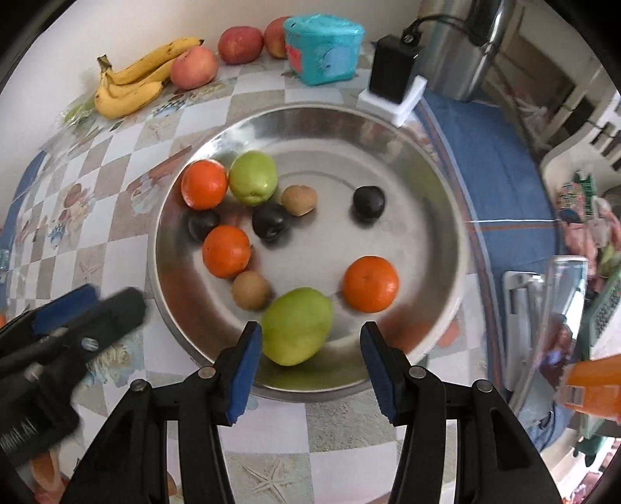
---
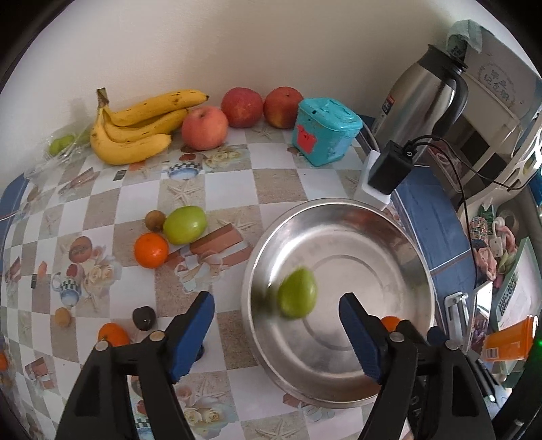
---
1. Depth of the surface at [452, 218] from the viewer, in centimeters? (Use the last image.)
Maybe 32 cm.
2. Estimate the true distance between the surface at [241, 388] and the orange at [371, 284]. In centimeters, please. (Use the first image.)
approx 9 cm
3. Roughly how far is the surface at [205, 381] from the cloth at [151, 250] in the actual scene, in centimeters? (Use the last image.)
Straight line: 14 cm.
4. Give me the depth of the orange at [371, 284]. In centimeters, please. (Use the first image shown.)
It's about 14 cm away.
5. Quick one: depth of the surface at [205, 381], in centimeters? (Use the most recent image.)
16 cm.
